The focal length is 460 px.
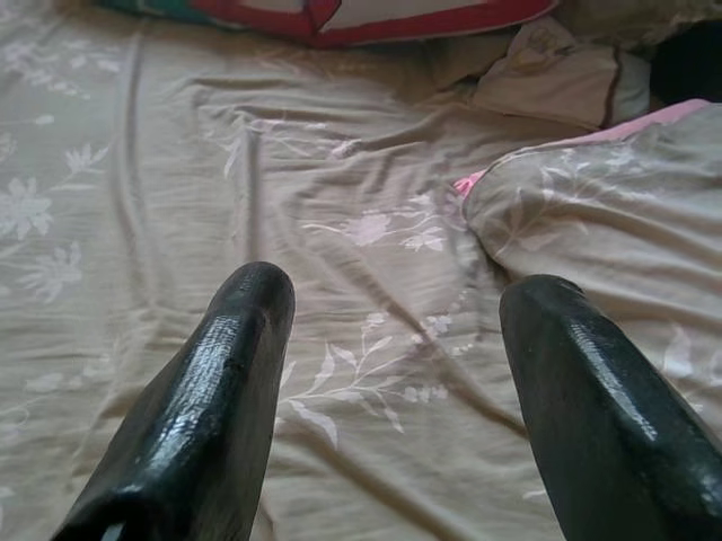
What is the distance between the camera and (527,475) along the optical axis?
1.219 ft

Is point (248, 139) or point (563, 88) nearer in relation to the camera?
point (248, 139)

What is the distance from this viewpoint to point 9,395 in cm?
35.7

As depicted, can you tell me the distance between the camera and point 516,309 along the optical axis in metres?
0.10

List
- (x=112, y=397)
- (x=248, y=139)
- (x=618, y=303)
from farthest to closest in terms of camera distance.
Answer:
(x=248, y=139) → (x=618, y=303) → (x=112, y=397)

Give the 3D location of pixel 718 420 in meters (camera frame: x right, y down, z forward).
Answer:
(0.268, 0.114, 0.340)

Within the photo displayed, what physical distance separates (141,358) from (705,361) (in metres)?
0.47

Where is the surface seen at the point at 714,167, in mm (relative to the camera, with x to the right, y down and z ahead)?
(389, -115, 497)

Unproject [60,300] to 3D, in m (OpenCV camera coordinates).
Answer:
(-0.281, 0.027, 0.417)

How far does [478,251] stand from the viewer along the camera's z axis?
0.53m

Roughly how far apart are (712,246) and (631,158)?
137 mm

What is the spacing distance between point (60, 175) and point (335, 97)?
389 mm

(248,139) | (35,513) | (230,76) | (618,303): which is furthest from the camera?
(230,76)

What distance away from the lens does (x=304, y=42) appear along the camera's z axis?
776 mm

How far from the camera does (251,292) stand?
8.6 cm

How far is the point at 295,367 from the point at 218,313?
0.33 metres

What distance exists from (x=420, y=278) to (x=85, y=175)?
0.40m

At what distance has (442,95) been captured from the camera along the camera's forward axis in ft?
2.46

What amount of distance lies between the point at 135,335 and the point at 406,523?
0.908 ft

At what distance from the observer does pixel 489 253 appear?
512 millimetres

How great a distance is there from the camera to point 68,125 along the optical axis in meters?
0.57

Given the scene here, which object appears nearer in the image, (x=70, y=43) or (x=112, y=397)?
(x=112, y=397)

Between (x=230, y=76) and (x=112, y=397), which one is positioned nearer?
(x=112, y=397)
